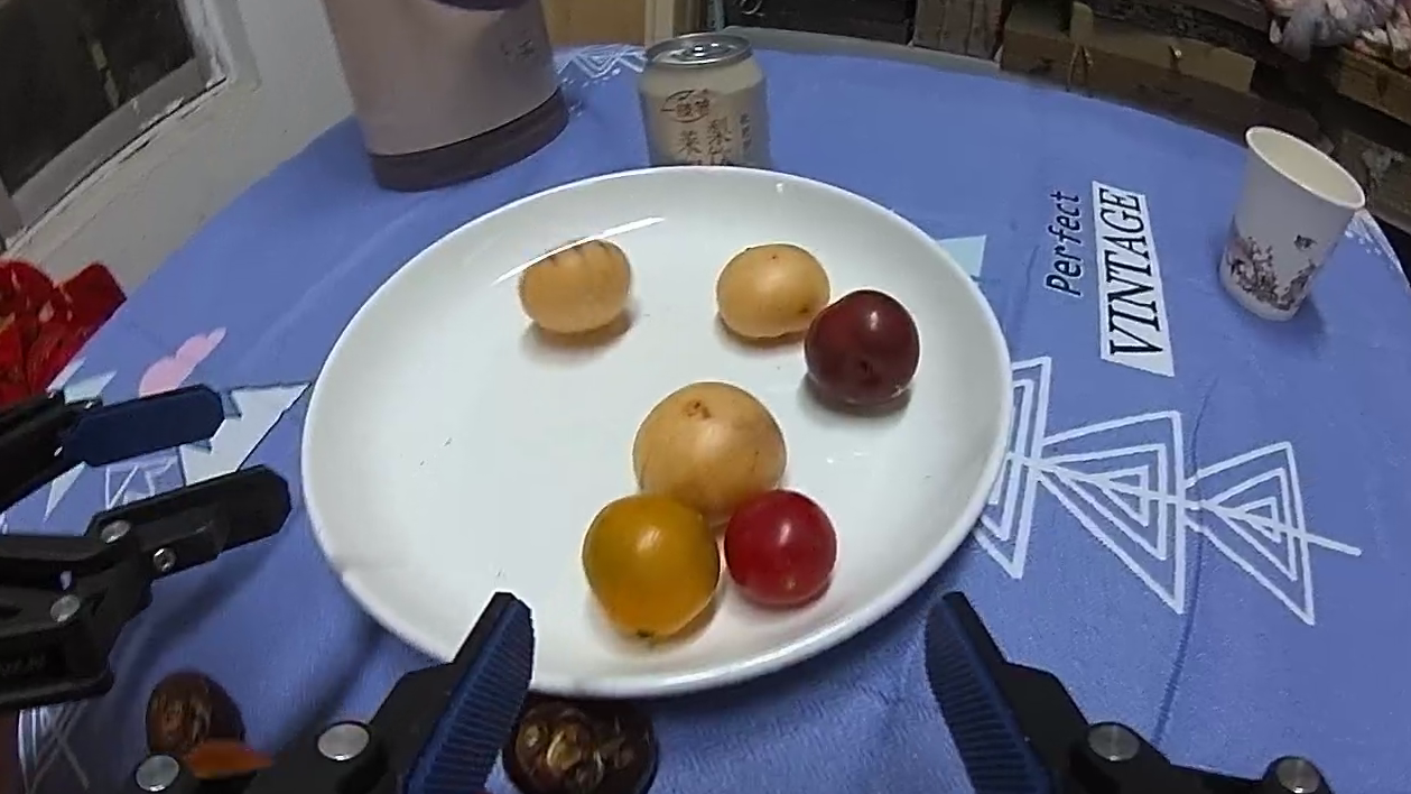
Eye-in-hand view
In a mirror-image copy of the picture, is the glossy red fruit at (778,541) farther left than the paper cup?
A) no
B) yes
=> A)
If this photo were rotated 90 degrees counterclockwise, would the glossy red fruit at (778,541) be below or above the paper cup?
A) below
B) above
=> A)
